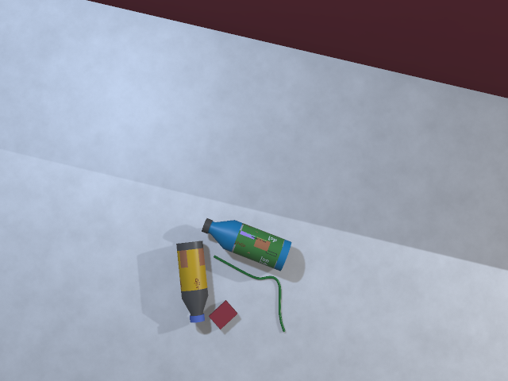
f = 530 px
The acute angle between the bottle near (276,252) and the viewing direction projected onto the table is 69 degrees.
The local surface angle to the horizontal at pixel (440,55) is 90 degrees.
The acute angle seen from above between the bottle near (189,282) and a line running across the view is 84 degrees.
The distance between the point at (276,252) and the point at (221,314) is 17.6 cm.
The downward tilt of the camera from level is 85 degrees.
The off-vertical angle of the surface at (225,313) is 90 degrees.
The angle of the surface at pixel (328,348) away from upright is 90 degrees.
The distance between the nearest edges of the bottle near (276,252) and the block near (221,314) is 9.9 cm.
